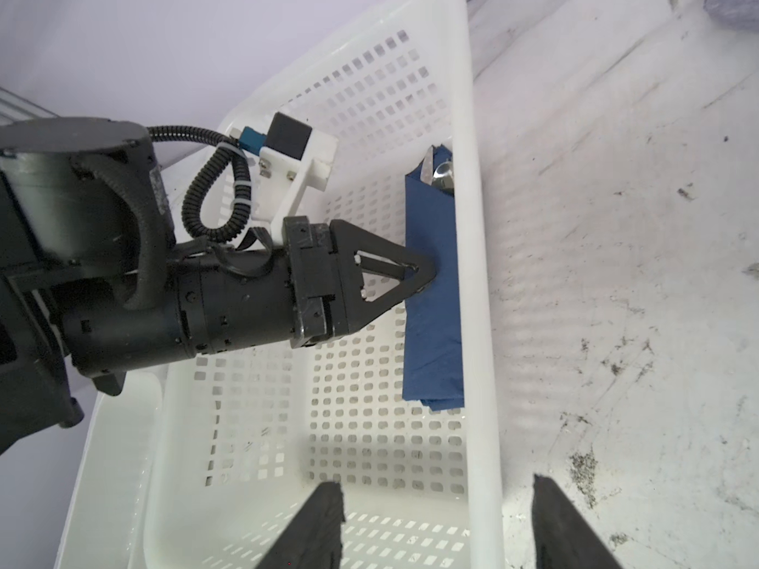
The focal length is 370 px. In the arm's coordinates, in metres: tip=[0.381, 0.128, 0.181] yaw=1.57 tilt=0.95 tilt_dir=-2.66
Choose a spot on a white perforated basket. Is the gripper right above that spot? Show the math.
White perforated basket: at (278, 419)
Where the gripper would land: (571, 454)
Gap right in the picture ≈ -0.255 m
Gap up in the picture ≈ 0.022 m
Picture right, in the arm's axes = (cos(yaw), sin(yaw)) = (cos(1.57), sin(1.57)) = (0.001, 1.000)
Picture up, in the arm's axes = (-sin(yaw), cos(yaw)) = (-1.000, 0.001)
Move = gap right × picture right + gap up × picture up = -0.255 × (0.001, 1.000) + 0.022 × (-1.000, 0.001) = (-0.022, -0.255) m
Goal = tip + move = (0.381, 0.128) + (-0.022, -0.255) = (0.359, -0.127) m
Distance to move = √((-0.022)² + (-0.255)²) = 0.256 m
Lined up (within 0.02 m)? 0.256 ≥ 0.02, so no
